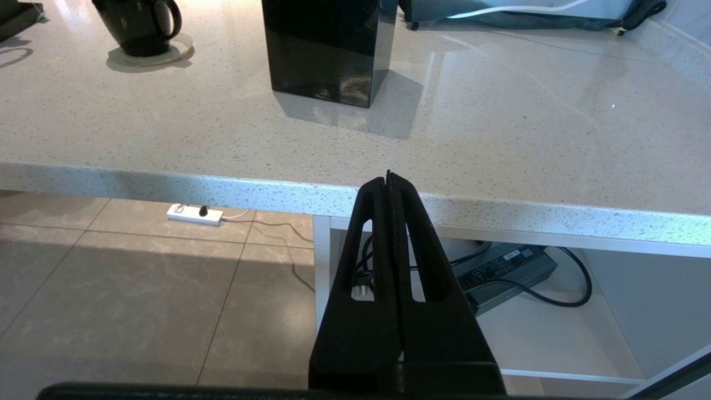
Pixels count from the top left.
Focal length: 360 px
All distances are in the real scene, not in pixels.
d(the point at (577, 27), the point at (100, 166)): 797mm
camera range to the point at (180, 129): 377mm
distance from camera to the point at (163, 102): 411mm
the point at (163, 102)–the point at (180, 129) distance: 64mm
